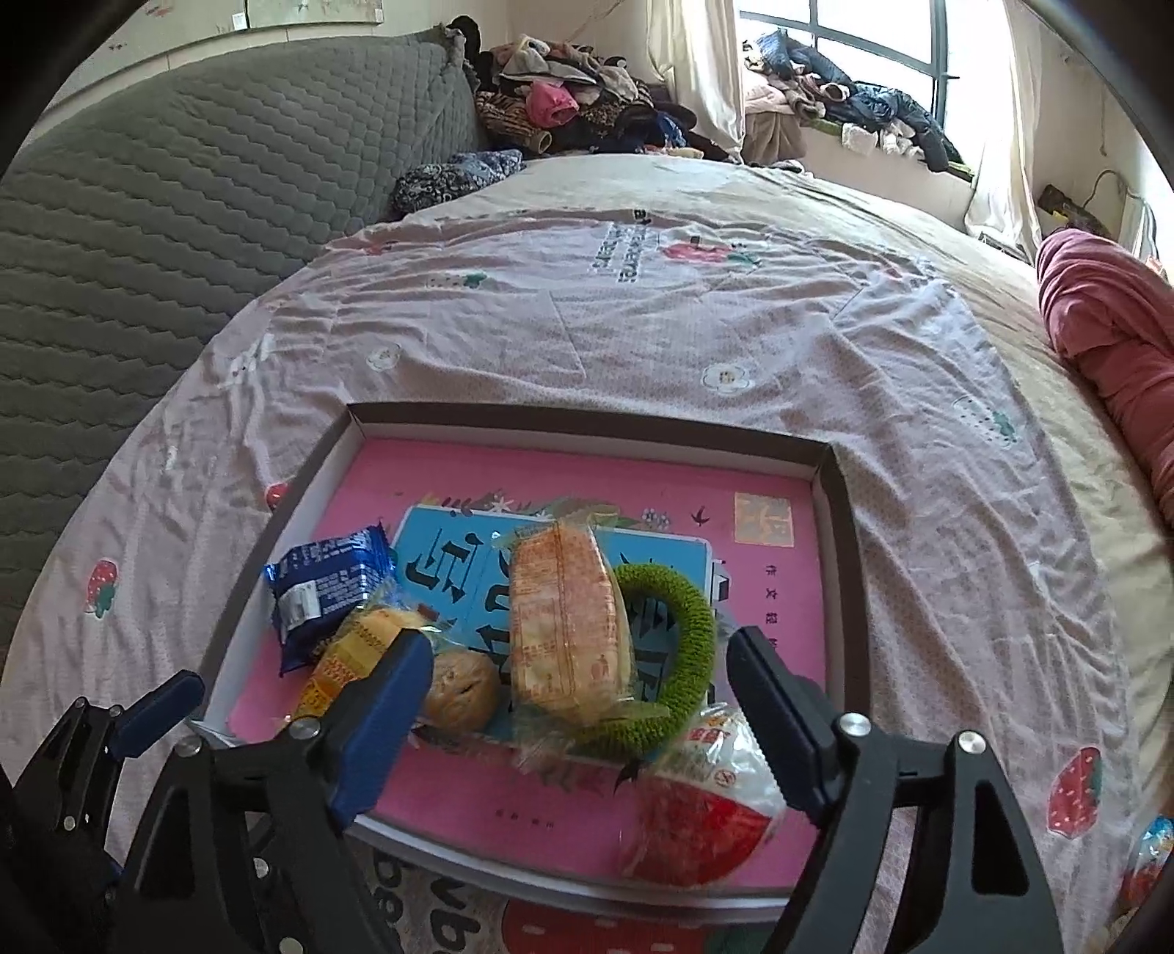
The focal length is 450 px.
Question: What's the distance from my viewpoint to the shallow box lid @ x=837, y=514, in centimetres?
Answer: approximately 20.3cm

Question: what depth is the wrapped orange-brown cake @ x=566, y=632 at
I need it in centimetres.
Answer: approximately 15.5cm

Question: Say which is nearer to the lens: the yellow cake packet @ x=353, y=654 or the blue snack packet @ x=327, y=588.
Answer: the yellow cake packet

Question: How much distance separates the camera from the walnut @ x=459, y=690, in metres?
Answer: approximately 0.160m

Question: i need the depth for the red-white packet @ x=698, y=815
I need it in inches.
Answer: approximately 4.2in

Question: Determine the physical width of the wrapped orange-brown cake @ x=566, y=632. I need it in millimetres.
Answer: approximately 43mm

